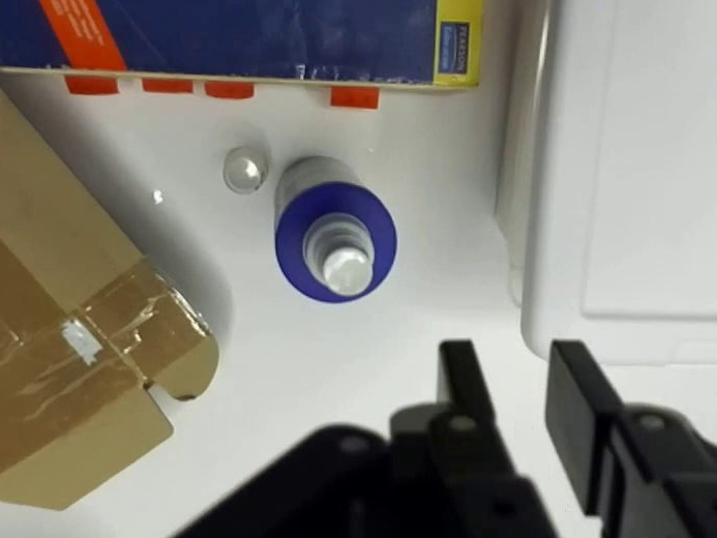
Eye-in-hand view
Input: Tell me the distance between the camera and the bottle at pixel 338,244. In centimetres, please. Reply in plain English.
Output: The depth of the bottle at pixel 338,244 is 27.4 cm.
Input: The surface at 350,60 is how far from the camera in centimetres? Reply in plain English.
Output: The scene depth at the surface at 350,60 is 38.6 cm.
Input: Using depth, how far is the surface at 359,367 from the bottle at pixel 338,244 in centimetres? Reply in plain English.
Output: The distance separating the surface at 359,367 and the bottle at pixel 338,244 is roughly 20.5 cm.
Input: How far is the surface at 359,367 from me, looking through this camera in centimetres? Reply in plain English.
Output: From the viewpoint of this photo, the surface at 359,367 is 46.6 cm away.
Input: Of the surface at 257,227 and the surface at 61,58, which lies nearer to the camera? Reply in plain English.
Output: Of the surface at 257,227 and the surface at 61,58, the camera is closer to the surface at 61,58.
Input: So how far away from us is the surface at 273,381 in this picture in centimetres? Reply in plain English.
Output: The distance between the lens and the surface at 273,381 is 46.1 cm.
Input: What's the depth of the surface at 531,432 in this frame in centimetres? Reply in plain English.
Output: From the lens, the surface at 531,432 is about 49.2 cm away.
